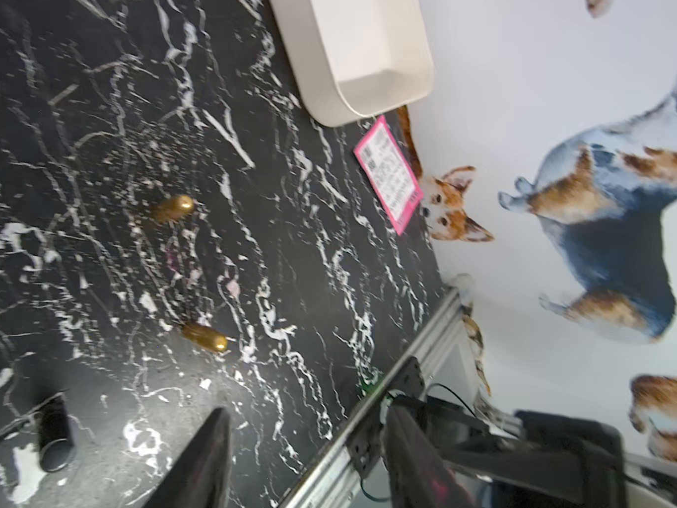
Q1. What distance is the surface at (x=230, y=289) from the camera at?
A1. 37.5 cm

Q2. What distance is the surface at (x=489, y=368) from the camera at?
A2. 78.7 cm

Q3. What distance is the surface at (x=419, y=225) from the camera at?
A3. 65.7 cm

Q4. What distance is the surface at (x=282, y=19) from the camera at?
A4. 39.3 cm

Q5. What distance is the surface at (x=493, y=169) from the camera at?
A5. 60.5 cm

